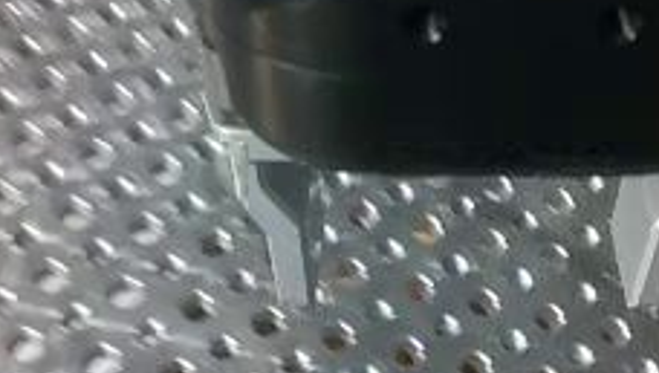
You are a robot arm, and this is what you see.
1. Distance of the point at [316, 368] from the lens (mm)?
243 mm
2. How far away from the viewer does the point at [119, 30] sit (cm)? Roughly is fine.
29 cm
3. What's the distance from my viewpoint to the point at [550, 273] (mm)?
262 mm
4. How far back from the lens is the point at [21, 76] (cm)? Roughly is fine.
28 cm
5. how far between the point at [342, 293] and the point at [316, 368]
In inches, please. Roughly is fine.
1 in
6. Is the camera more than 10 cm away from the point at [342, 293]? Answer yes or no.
yes
